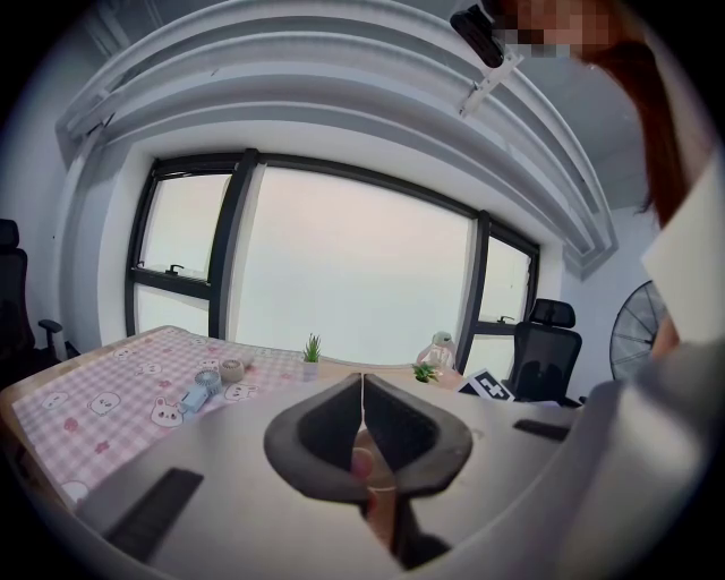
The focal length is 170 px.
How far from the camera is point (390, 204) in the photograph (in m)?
1.058

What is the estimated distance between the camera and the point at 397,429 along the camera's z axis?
0.232 ft

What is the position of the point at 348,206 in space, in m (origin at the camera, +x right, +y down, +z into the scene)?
(-0.087, -0.518, 1.009)

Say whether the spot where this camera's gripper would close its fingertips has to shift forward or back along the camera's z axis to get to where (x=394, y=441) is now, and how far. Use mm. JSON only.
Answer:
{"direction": "back", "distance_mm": 38}

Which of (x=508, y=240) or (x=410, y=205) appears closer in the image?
(x=410, y=205)

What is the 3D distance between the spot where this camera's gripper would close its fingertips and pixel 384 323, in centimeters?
100.5

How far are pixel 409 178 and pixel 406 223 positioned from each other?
0.297 metres

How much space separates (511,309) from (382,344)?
130.7cm

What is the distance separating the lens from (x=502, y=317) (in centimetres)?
128.7

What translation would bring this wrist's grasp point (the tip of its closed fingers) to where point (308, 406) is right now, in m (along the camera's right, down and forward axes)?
(-0.031, -0.002, -0.045)

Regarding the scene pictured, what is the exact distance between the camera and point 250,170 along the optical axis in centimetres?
80.8

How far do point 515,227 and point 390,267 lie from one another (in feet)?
4.023

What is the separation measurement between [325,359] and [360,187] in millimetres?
1026

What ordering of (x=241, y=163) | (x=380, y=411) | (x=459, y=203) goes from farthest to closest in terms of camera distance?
1. (x=459, y=203)
2. (x=241, y=163)
3. (x=380, y=411)

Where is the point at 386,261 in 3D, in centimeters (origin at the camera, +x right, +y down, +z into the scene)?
(15.7, -17.9, 107.2)

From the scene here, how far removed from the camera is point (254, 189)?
0.871m

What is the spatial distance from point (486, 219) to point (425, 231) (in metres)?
0.548

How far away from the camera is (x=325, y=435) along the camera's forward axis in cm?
6.7

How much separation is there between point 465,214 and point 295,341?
1.506 metres

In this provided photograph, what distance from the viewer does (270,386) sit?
418 mm

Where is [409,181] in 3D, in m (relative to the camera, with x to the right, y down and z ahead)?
(0.313, -0.712, 1.003)

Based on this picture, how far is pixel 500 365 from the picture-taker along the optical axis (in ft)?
4.350

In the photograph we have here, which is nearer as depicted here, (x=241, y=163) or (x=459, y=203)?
(x=241, y=163)

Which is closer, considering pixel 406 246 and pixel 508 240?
pixel 406 246

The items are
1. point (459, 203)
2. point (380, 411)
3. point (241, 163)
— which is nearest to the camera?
point (380, 411)

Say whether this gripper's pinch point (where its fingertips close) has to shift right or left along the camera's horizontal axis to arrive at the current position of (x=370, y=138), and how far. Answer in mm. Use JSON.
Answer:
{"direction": "right", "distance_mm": 35}

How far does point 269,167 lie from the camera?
2.924 feet
